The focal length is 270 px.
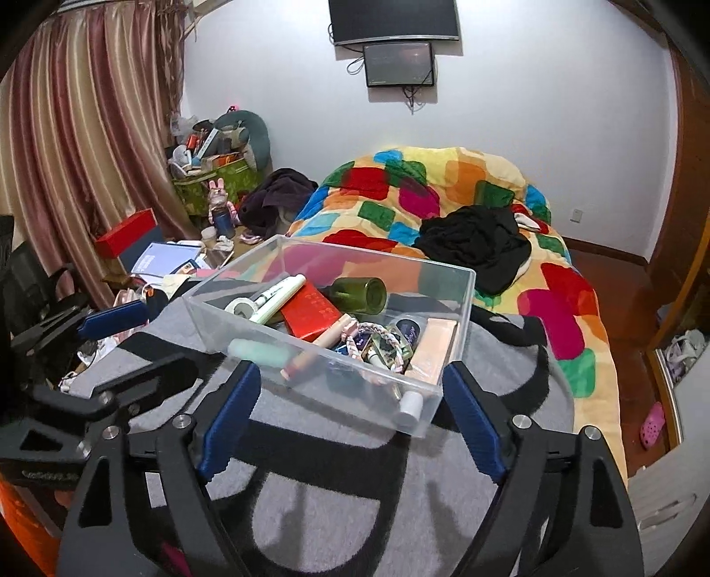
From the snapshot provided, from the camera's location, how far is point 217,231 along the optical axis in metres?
1.11

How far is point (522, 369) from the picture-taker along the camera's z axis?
228 millimetres

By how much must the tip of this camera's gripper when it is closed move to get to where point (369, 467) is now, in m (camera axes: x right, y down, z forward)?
(0.014, 0.091, 0.045)

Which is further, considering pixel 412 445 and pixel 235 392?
pixel 412 445

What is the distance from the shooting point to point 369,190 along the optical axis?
2.640 ft

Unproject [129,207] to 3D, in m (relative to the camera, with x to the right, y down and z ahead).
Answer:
(-1.429, -0.564, 1.289)

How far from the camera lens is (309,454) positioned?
18.5 centimetres

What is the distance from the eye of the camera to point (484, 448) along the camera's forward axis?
6.7cm

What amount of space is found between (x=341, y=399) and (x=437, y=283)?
6.34 inches

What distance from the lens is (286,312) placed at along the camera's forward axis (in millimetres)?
302

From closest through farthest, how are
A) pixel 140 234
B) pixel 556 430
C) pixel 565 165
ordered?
pixel 556 430
pixel 140 234
pixel 565 165

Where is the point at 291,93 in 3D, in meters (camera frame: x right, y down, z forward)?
(-0.382, -1.339, 1.437)

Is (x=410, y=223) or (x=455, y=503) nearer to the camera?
(x=455, y=503)

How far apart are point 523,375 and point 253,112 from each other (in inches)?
83.34

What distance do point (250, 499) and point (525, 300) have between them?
1.817 feet

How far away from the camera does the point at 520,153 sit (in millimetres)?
1282

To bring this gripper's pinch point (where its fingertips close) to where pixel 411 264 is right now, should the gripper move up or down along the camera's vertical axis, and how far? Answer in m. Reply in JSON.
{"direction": "up", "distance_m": 0.069}

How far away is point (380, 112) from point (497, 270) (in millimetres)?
1351

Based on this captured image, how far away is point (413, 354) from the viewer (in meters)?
0.25

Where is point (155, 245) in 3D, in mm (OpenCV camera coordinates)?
(-746, -190, 857)

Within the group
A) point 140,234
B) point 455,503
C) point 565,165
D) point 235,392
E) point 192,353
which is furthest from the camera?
point 565,165

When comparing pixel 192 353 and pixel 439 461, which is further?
pixel 192 353

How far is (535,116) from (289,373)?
182.9cm

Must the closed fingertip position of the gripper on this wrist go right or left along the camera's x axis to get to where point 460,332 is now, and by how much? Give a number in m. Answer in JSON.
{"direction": "right", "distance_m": 0.081}

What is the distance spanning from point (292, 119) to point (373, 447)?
1.94 m

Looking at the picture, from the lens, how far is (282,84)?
4.588 feet

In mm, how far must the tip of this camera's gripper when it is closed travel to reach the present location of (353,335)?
115
